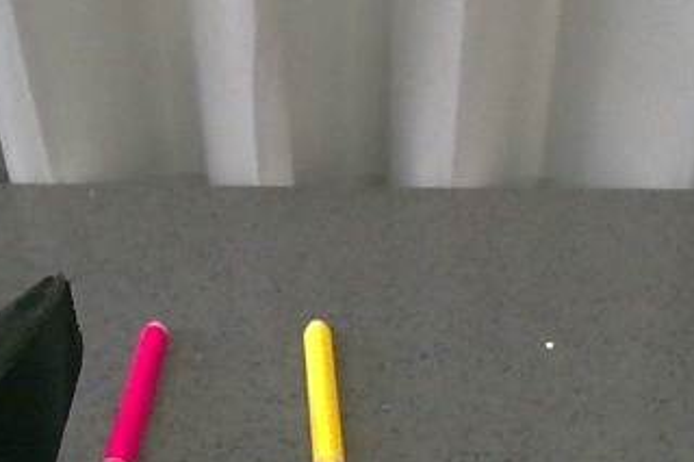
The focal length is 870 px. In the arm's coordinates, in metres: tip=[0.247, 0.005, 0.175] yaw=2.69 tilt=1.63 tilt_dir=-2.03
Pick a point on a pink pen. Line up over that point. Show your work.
Pink pen: pixel (129, 424)
Spot straight below the gripper: below the picture
Offset right in the picture ~ -0.129 m
Offset up in the picture ~ 0.244 m
Picture right, in the arm's axes = (cos(yaw), sin(yaw)) = (cos(2.69), sin(2.69)) = (-0.900, 0.436)
Picture up, in the arm's axes = (-sin(yaw), cos(yaw)) = (-0.436, -0.900)
Move = offset right * picture right + offset up * picture up = -0.129 * (-0.900, 0.436) + 0.244 * (-0.436, -0.900) = (0.010, -0.276) m
New position = tip + move = (0.247, 0.005) + (0.010, -0.276) = (0.257, -0.271) m
Length of the move = sqrt(0.010**2 + (-0.276)**2) = 0.276 m
Lined up before the move (within 0.02 m)? 0.276 >= 0.02, so no
